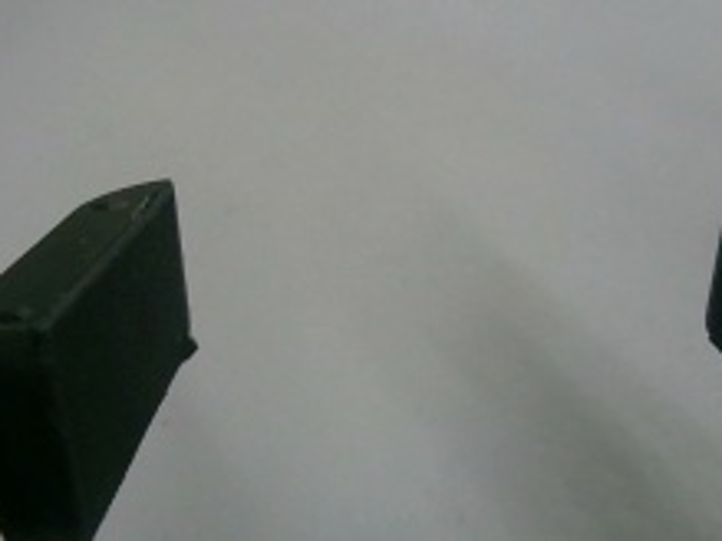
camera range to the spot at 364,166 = 199 mm
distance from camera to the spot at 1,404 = 71 mm
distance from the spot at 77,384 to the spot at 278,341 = 105 mm
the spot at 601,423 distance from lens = 146 mm
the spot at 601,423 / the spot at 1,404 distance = 114 mm
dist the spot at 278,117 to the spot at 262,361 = 80 mm
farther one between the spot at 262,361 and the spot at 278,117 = the spot at 278,117
